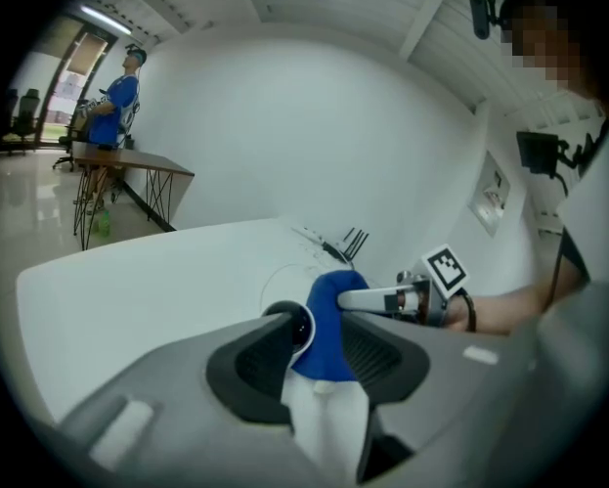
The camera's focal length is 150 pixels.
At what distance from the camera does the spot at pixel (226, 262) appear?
I'd say 33.7 centimeters.
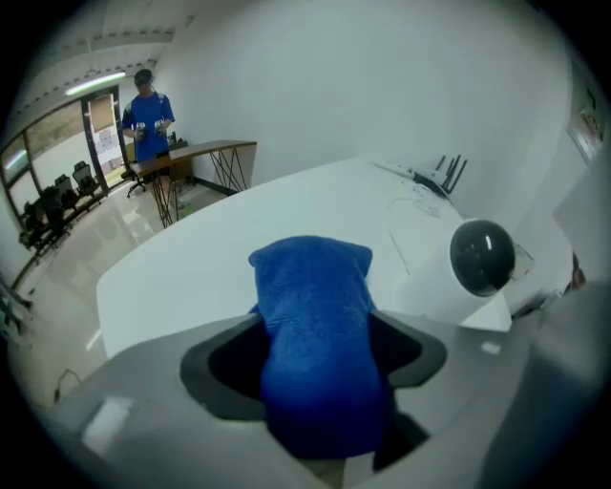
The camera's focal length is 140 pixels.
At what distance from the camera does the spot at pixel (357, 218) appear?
I'd say 24.7 centimeters.
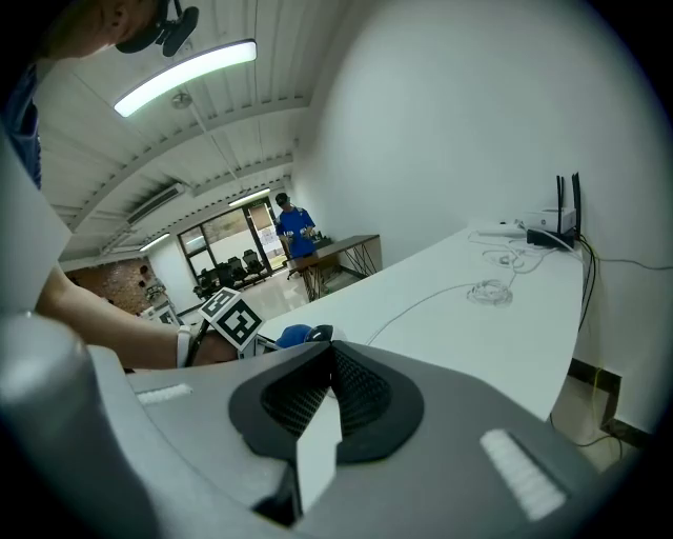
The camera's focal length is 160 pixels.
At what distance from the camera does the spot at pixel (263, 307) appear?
I'd say 262.7 centimeters.
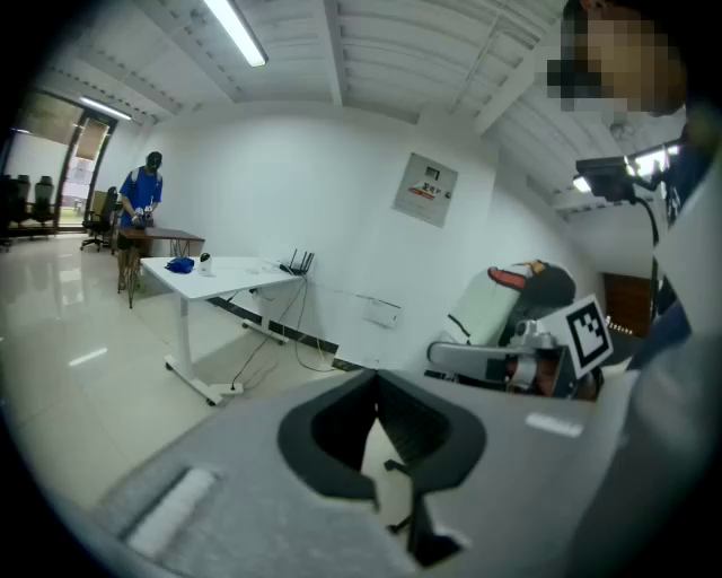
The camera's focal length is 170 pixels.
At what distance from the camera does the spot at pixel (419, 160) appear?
I'd say 127.5 centimeters.
